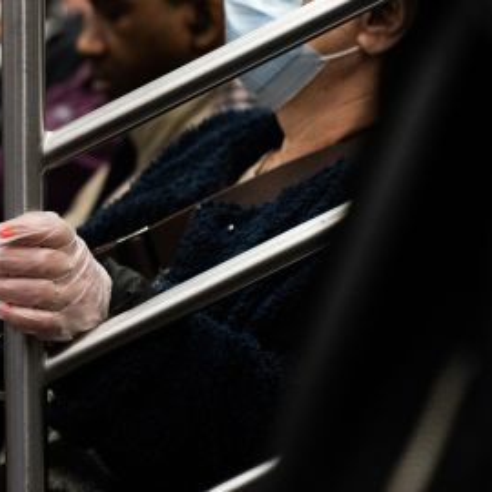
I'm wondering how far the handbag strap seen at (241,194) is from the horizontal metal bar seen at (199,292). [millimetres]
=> 262 millimetres.
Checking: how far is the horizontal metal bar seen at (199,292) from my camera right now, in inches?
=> 85.5 inches.
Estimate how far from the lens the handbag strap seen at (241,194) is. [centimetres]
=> 241.6 centimetres.
